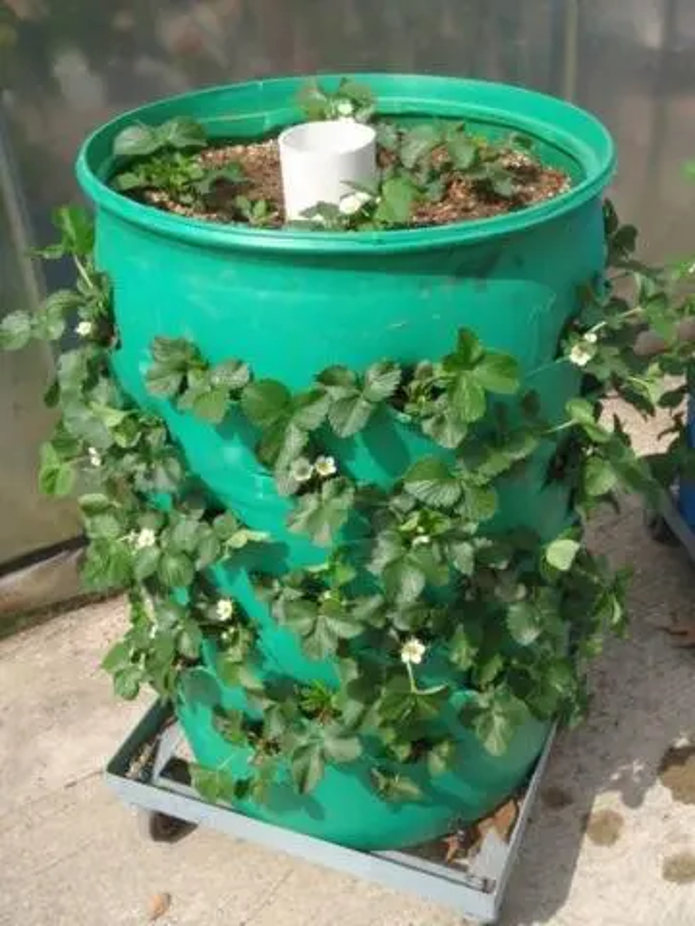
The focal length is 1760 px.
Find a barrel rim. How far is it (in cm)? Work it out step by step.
Pixel: (396, 97)
Endpoints: (80, 182), (612, 147)
Size in the image = sqrt((612 - 80)**2 + (182 - 147)**2) = 533 px
Real size ~ 62.8 cm
Depth = focal length * real size / size in the image = 1760 * 62.8 / 533 = 207.4 cm
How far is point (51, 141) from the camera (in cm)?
256.3
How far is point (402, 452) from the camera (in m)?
1.904
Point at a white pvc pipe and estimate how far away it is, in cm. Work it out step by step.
Pixel: (325, 163)
Endpoints: (284, 191), (375, 132)
Size in the image = sqrt((375 - 284)**2 + (191 - 132)**2) = 108 px
Real size ~ 12.2 cm
Depth = focal length * real size / size in the image = 1760 * 12.2 / 108 = 198.8 cm
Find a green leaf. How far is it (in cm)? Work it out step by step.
Pixel: (323, 512)
Endpoints: (296, 533), (350, 487)
Size in the image = sqrt((350 - 296)**2 + (533 - 487)**2) = 71 px
Real size ~ 7.6 cm
Depth = focal length * real size / size in the image = 1760 * 7.6 / 71 = 188.4 cm
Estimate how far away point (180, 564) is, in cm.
199.7
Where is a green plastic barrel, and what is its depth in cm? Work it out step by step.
Pixel: (356, 330)
Endpoints: (356, 845), (361, 76)
Size in the image = sqrt((361 - 356)**2 + (845 - 76)**2) = 769 px
Real size ~ 82.9 cm
Depth = focal length * real size / size in the image = 1760 * 82.9 / 769 = 189.7 cm
